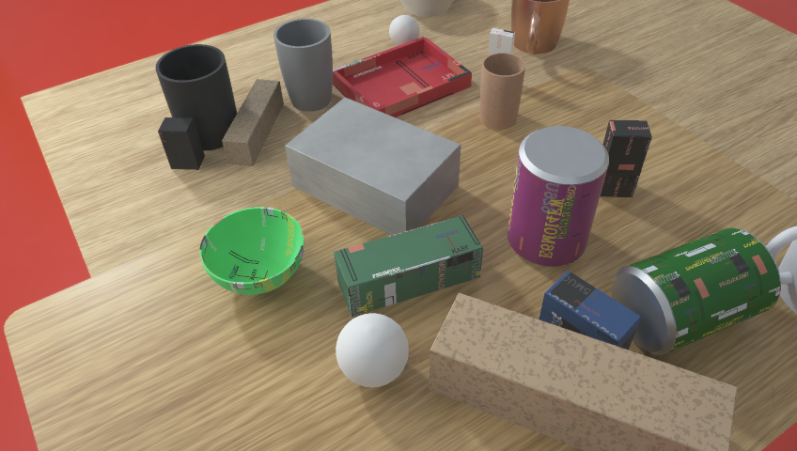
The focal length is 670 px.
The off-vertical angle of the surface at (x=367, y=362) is 38°.
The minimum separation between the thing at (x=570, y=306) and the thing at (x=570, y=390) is 1.2 centimetres.
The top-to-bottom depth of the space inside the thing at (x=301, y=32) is 8.1 centimetres.
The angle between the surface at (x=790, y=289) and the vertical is 3°.
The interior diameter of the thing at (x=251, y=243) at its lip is 8.7 centimetres.
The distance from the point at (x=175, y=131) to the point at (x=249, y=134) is 7.4 centimetres.
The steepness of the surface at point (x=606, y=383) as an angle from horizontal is 0°.
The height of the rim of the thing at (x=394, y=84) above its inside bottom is 1.5 centimetres.
